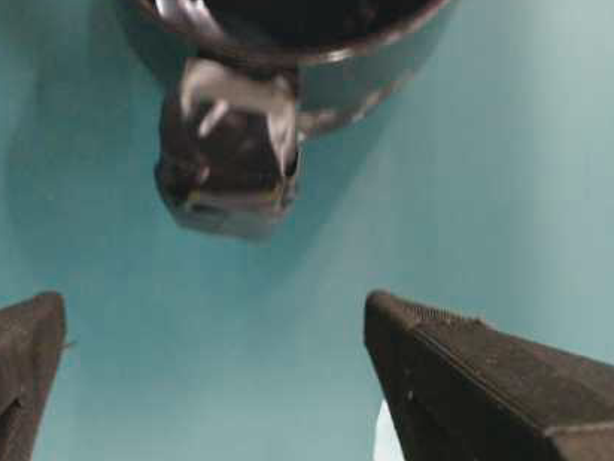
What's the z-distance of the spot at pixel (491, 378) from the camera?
roughly 4.6 inches
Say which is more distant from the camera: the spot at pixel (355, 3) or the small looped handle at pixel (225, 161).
the spot at pixel (355, 3)
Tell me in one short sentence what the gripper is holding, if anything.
The gripper isn't holding anything.
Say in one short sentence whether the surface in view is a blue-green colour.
Yes, the surface is blue-green.
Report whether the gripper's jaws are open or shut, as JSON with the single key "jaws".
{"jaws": "open"}
